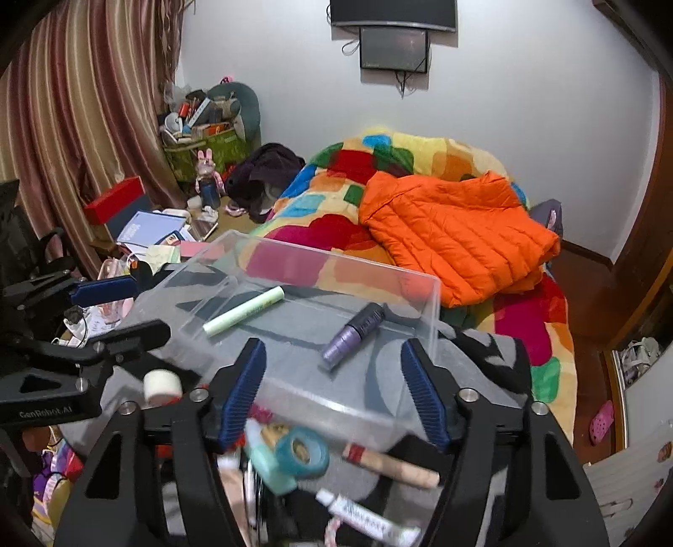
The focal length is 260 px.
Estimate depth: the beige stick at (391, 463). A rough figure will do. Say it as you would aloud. One hundred sixty-two millimetres.
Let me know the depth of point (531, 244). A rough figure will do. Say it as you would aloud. Three hundred ninety-three millimetres.
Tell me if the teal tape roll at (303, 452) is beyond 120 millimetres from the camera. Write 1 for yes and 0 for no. 1
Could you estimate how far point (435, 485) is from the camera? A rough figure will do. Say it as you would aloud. One hundred forty-six millimetres.
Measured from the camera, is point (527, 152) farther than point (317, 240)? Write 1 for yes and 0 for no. 1
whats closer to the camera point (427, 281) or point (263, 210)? Point (427, 281).
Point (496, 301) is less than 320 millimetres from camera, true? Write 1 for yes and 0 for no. 0
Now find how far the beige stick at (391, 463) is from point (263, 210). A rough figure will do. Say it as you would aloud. Nine hundred eighty-seven millimetres.
